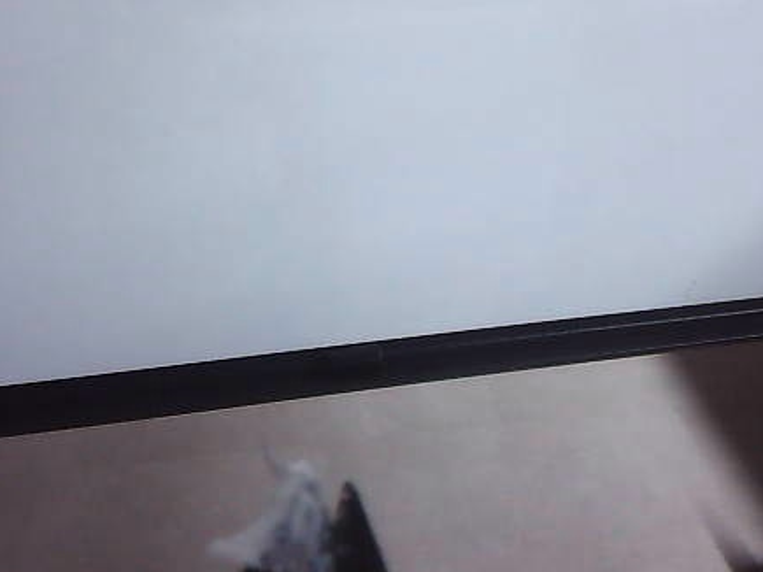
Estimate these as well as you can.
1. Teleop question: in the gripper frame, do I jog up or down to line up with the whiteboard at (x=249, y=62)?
down
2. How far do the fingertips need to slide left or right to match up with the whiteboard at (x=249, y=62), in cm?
6.7 cm to the left
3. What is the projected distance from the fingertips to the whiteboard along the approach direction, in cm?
30.0 cm
